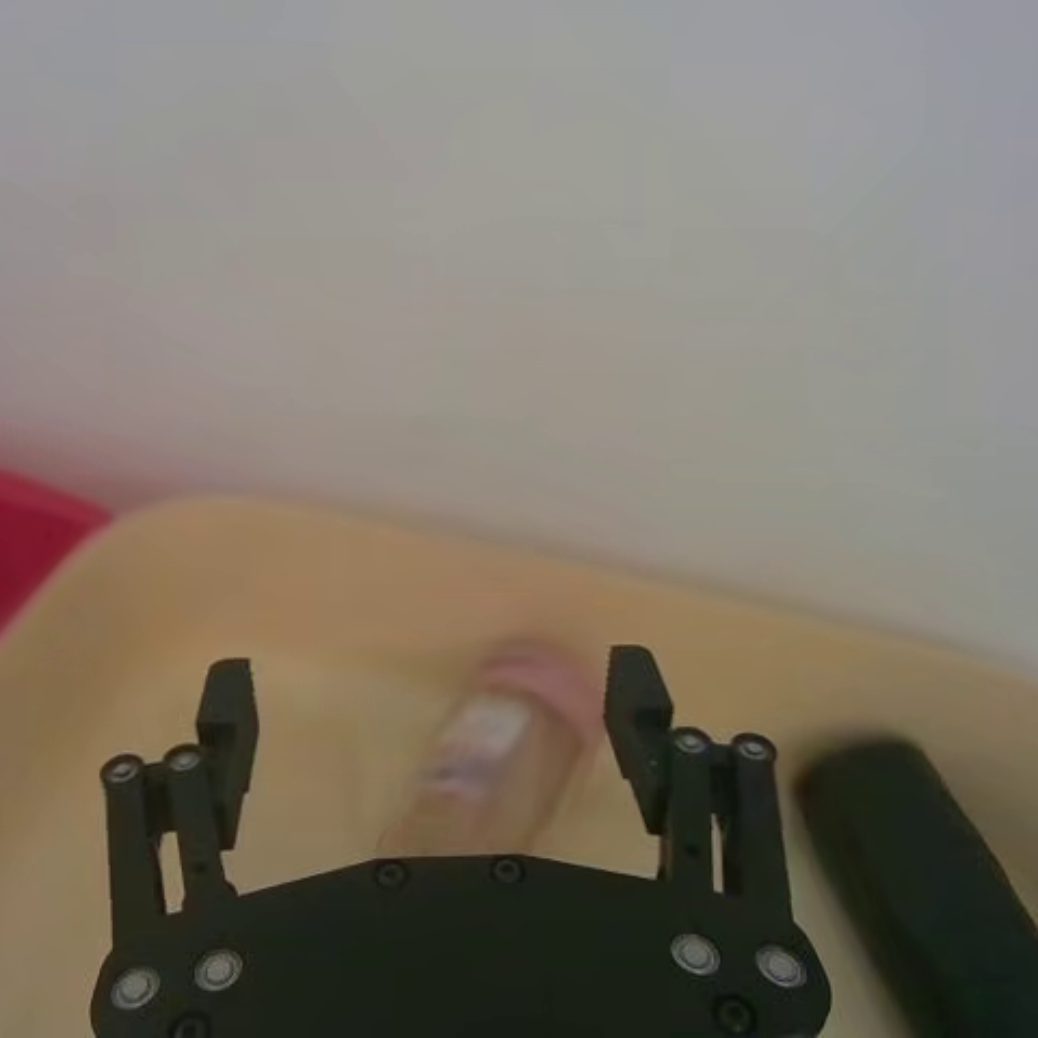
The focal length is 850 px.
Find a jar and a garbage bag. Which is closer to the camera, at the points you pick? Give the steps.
Jar: at (483, 751), depth ≈ 27.2 cm
Garbage bag: at (943, 894), depth ≈ 24.5 cm
Comparison: 24.5 < 27.2
Answer: garbage bag
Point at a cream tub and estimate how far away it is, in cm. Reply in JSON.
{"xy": [135, 649], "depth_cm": 30.7}
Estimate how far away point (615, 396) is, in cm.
26.4
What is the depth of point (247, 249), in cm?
26.9
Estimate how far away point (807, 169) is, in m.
0.210
